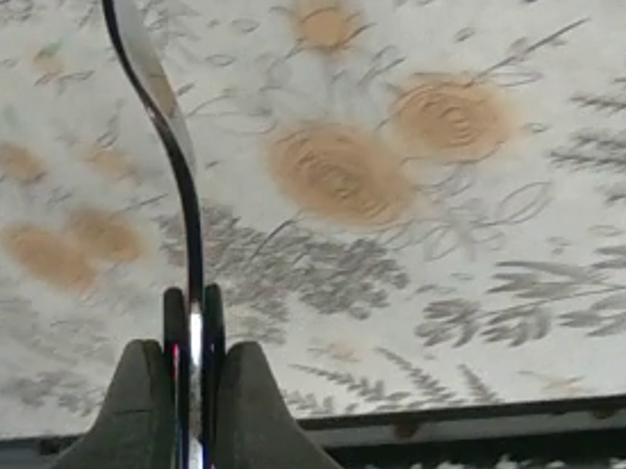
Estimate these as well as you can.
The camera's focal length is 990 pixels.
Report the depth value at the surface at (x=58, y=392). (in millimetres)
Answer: 475 millimetres.
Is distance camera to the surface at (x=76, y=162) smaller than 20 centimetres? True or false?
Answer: False.
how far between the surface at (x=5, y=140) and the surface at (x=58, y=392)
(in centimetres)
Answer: Straight line: 19.7 centimetres.
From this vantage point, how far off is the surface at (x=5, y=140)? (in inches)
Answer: 12.3 inches or so.
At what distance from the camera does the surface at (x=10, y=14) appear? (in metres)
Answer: About 0.263 metres.
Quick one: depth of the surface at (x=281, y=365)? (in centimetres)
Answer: The depth is 36.8 centimetres.
